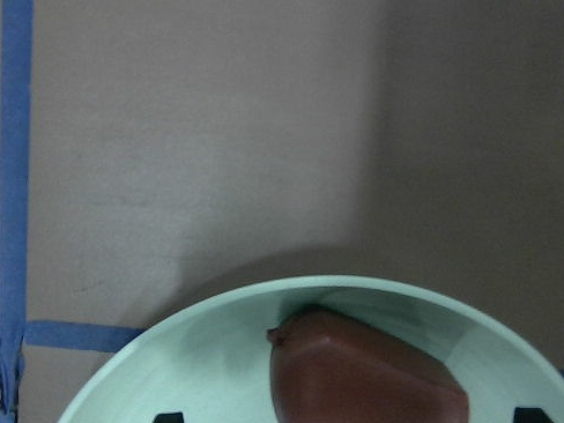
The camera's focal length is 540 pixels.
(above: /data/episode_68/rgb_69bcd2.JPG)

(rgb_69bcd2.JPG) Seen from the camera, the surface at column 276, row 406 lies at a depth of one hundred fifty-five millimetres.
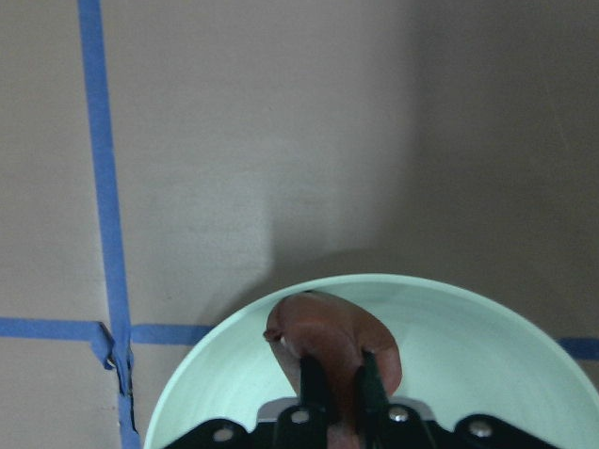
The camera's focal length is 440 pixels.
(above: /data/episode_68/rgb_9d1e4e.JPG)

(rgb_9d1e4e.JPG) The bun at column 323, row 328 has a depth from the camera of one hundred forty-eight millimetres.
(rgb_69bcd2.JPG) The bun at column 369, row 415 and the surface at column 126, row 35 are one hundred forty-one millimetres apart.
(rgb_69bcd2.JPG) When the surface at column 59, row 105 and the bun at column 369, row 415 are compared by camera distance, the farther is the surface at column 59, row 105.
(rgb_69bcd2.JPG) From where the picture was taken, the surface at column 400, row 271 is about one hundred eighty-seven millimetres away.
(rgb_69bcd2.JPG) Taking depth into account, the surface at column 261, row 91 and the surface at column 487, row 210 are eighty-seven millimetres apart.
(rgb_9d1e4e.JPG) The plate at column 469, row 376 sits one hundred eighty-seven millimetres from the camera.
